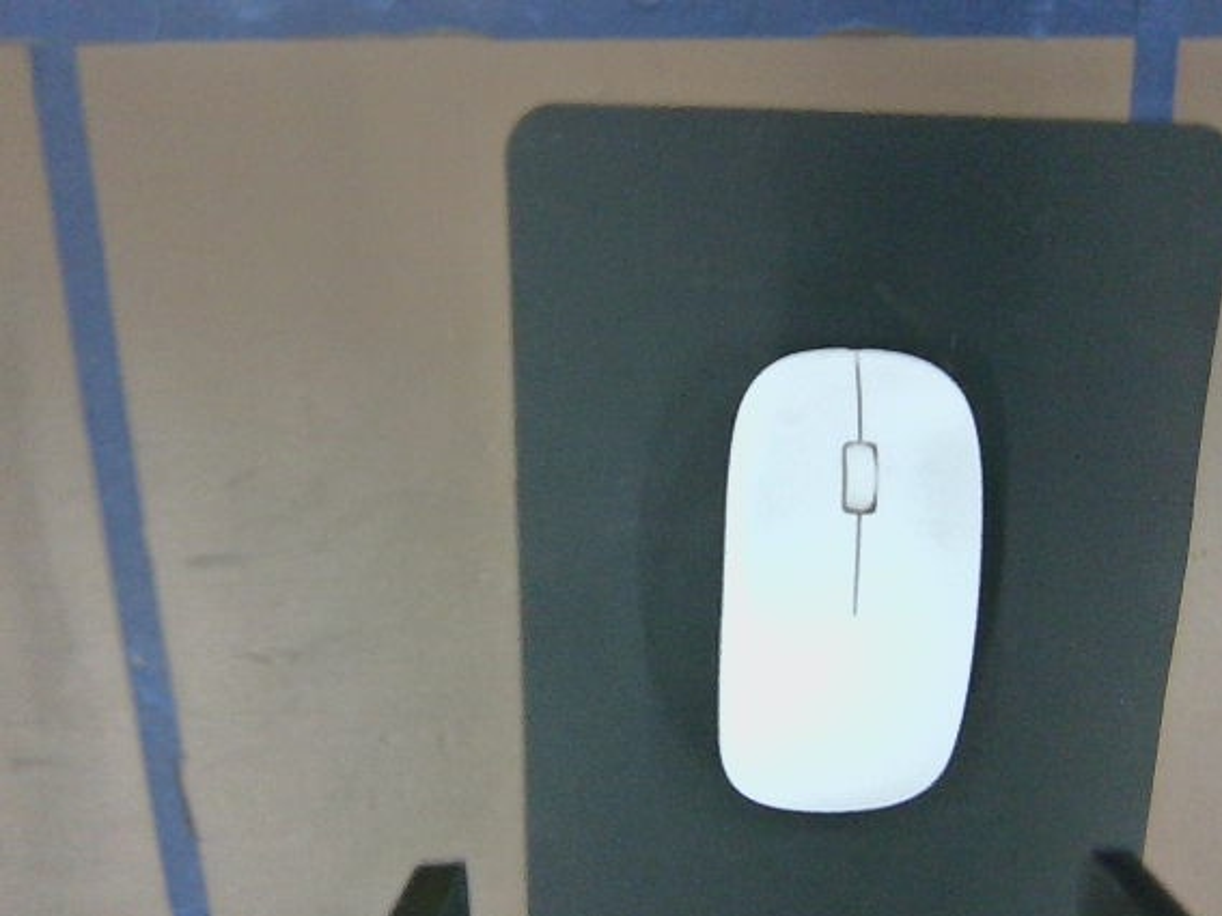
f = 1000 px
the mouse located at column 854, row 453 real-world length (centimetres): 11.2
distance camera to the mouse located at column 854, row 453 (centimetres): 21.7
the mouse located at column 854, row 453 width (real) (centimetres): 5.8
